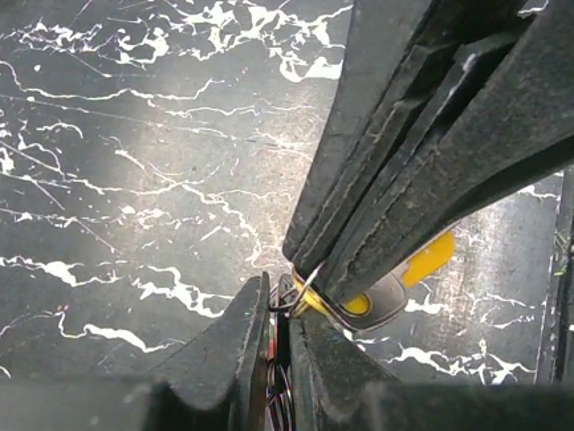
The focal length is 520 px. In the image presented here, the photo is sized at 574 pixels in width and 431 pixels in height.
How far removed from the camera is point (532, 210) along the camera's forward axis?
36.3 centimetres

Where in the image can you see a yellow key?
[426,261]

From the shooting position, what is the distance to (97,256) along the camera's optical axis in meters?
0.39

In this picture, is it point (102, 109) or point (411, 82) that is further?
point (102, 109)

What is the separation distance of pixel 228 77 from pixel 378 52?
13.57 inches

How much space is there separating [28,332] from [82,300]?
0.05 m

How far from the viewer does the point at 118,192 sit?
39.3 cm

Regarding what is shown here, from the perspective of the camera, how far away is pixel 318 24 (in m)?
0.41

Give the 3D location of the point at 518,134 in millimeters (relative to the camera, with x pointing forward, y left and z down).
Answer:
(66, -29, -10)

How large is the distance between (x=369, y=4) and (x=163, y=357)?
336 mm

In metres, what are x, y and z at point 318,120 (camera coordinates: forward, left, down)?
(0.390, -0.024, -0.071)

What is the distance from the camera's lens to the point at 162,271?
37.8 cm

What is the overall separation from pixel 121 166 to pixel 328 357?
0.34 metres

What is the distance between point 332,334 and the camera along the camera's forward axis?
0.333ft

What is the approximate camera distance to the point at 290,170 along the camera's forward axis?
0.38 meters

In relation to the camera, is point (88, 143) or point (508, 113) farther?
point (88, 143)

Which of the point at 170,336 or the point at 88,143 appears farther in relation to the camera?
the point at 88,143

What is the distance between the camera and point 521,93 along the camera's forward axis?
0.209ft

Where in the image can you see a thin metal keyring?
[280,403]
